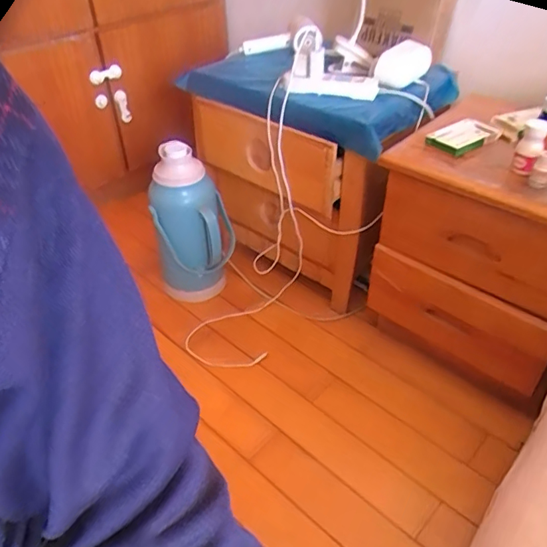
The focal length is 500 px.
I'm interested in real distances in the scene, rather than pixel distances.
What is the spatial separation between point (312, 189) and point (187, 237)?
13.09 inches

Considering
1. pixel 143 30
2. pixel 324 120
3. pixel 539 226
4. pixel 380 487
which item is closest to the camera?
pixel 539 226

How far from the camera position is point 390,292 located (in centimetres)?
106.6

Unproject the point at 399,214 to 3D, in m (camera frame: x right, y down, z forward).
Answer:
(0.237, -0.111, 0.943)

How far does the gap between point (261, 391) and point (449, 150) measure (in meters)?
0.61

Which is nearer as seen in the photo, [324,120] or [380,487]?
[380,487]

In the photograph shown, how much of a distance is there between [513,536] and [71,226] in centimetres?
51.8

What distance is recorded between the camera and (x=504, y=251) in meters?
0.83

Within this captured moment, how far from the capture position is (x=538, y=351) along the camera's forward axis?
871mm

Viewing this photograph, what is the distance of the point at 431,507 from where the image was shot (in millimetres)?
864

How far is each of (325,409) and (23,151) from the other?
0.91 metres

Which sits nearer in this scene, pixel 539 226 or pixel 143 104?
pixel 539 226

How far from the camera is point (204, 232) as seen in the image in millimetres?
1147

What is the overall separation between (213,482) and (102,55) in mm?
1329

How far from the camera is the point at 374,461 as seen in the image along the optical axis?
0.93 metres

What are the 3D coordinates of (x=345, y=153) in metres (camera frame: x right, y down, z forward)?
(0.136, -0.228, 0.949)

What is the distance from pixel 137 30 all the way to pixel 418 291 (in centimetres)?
111.0

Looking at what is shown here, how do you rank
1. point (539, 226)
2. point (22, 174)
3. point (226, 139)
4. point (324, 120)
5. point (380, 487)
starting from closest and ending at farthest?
point (22, 174) → point (539, 226) → point (380, 487) → point (324, 120) → point (226, 139)

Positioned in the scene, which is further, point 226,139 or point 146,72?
point 146,72

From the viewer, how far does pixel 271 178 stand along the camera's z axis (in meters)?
1.07

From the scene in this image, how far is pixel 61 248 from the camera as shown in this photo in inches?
9.01

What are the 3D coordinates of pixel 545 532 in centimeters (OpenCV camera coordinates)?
(26.4, 25.2, 48.7)

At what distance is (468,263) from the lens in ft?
2.94
